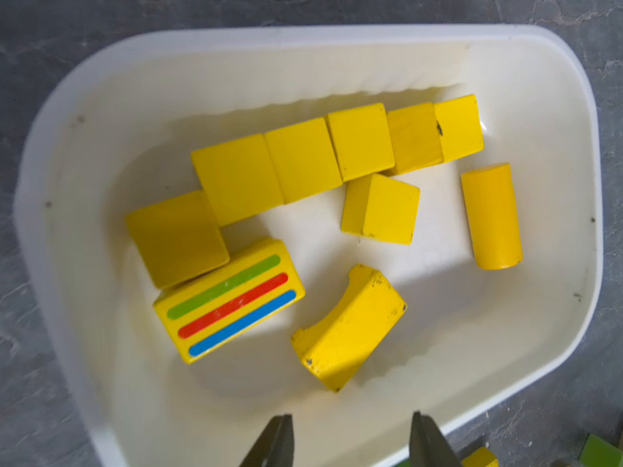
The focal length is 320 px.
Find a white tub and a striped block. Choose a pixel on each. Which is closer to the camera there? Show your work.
White tub: pixel (170, 93), depth ≈ 11.1 cm
Striped block: pixel (215, 307), depth ≈ 13.7 cm
Depths: 11.1 < 13.7
Answer: white tub
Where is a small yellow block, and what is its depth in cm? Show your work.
Position in the image: (333, 347)
Edges: (309, 370), (388, 281)
Size in the image = √((388 - 309)² + (370 - 281)²) = 119 px
Real size ≈ 5.8 cm
Distance from the camera = focal length · real size / size in the image = 320 · 5.8 / 119 = 15.6 cm
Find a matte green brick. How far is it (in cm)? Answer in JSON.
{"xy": [605, 459], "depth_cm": 29.7}
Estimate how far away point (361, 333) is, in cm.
16.9
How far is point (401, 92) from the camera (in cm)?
17.1
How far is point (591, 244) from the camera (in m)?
0.184
